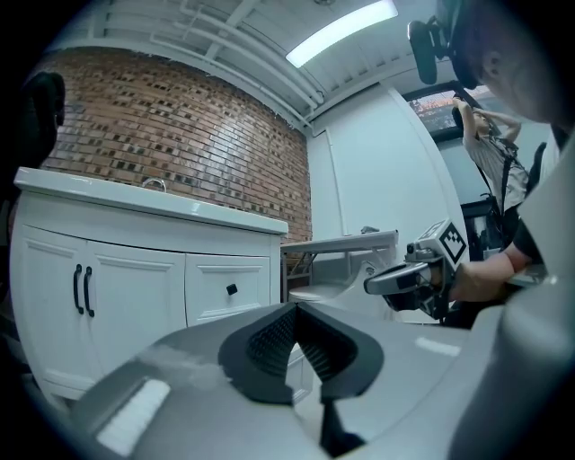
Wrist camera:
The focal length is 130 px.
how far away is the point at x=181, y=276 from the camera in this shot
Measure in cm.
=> The depth is 30.7 cm.
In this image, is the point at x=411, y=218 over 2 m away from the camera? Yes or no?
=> no
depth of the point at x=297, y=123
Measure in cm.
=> It's 159.6 cm away.
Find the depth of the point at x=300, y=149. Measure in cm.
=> Around 153.9 cm.
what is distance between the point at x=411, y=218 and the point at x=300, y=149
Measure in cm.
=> ~140.9 cm
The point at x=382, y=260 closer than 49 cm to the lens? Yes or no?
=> no
